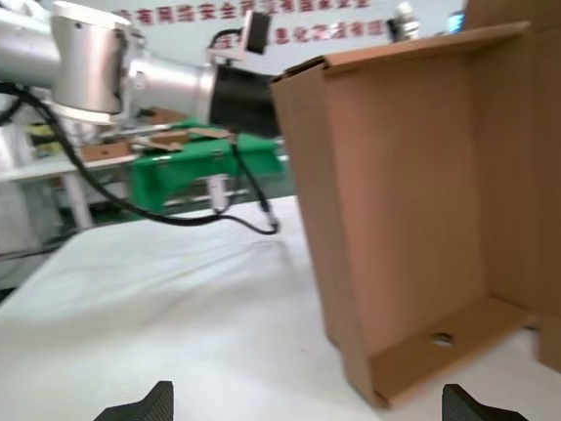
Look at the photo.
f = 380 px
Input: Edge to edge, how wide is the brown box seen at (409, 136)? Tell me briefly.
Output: The brown box seen at (409, 136) is roughly 18.2 cm across.
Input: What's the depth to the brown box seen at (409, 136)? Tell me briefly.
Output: From the viewpoint of this photo, the brown box seen at (409, 136) is 29.5 cm away.
